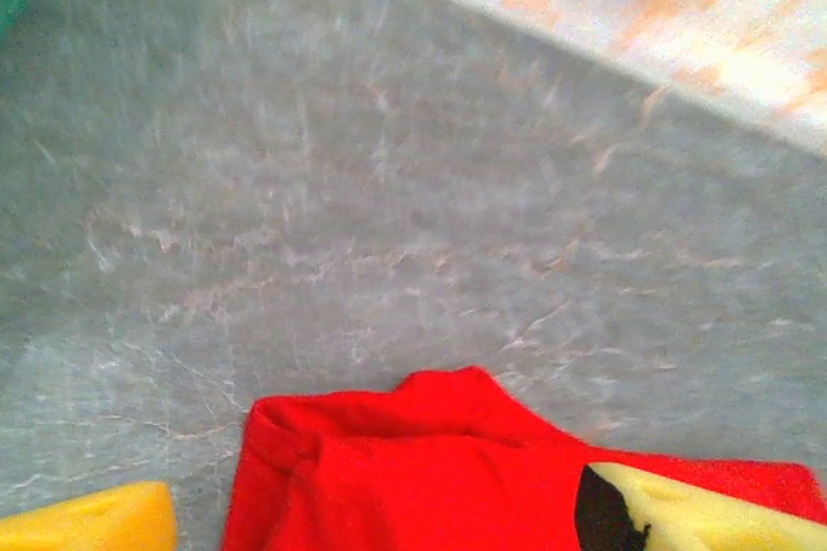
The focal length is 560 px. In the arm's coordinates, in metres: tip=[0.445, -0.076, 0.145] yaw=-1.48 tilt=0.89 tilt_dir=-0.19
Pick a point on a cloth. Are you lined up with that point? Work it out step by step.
Cloth: at (412, 506)
Spot straight below the gripper: (267, 509)
Gap right in the image ≈ 0.052 m
Gap up in the image ≈ 0.001 m
Image right, in the arm's axes = (cos(yaw), sin(yaw)) = (cos(-1.48), sin(-1.48)) = (0.091, -0.996)
Image up, in the arm's axes = (-sin(yaw), cos(yaw)) = (0.996, 0.091)
Move = gap right × image right + gap up × image up = 0.052 × (0.091, -0.996) + 0.001 × (0.996, 0.091) = (0.006, -0.052) m
New position = tip + move = (0.445, -0.076) + (0.006, -0.052) = (0.451, -0.128) m
Distance to move = √(0.006² + (-0.052)²) = 0.052 m
Lined up (within 0.02 m)? 0.052 ≥ 0.02, so no
